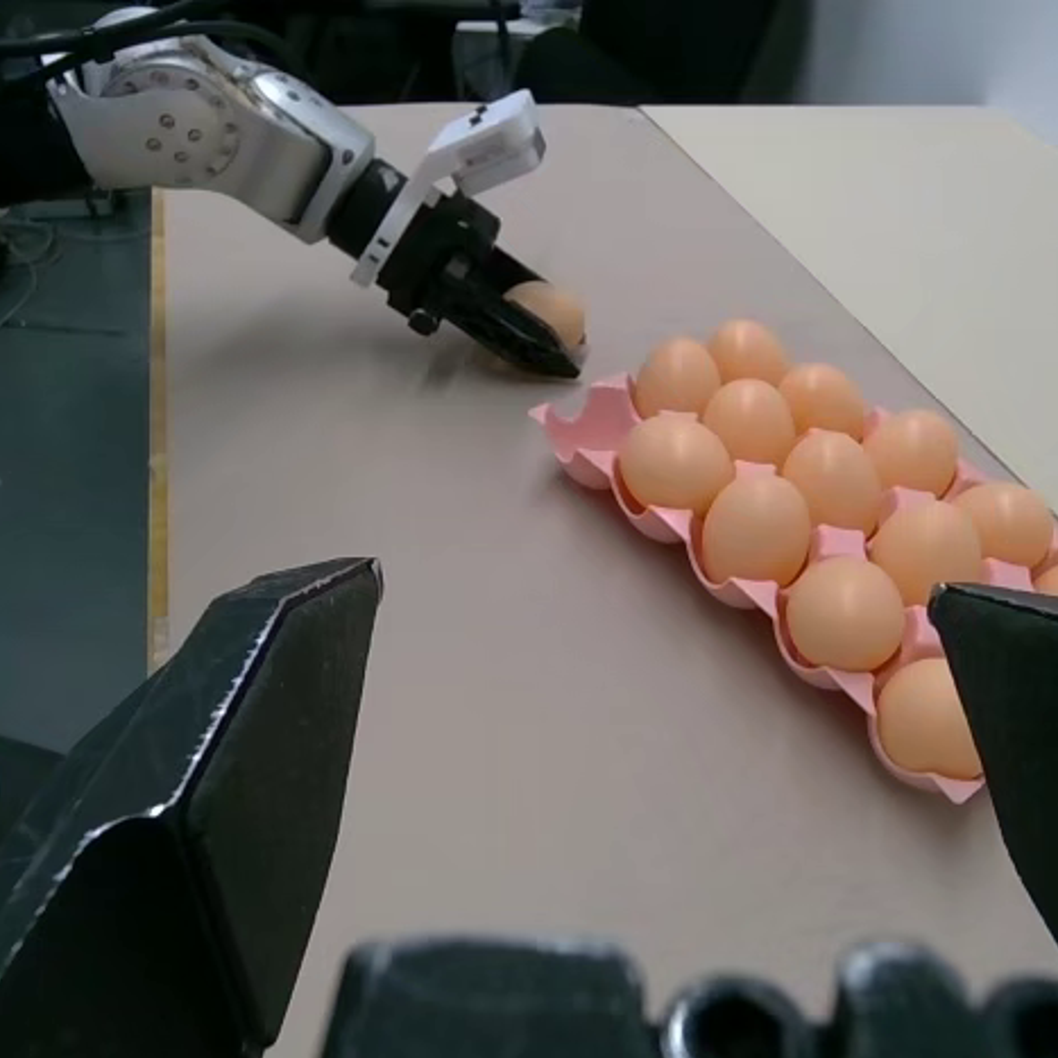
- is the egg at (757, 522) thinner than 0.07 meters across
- yes
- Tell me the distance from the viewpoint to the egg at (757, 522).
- 32 centimeters
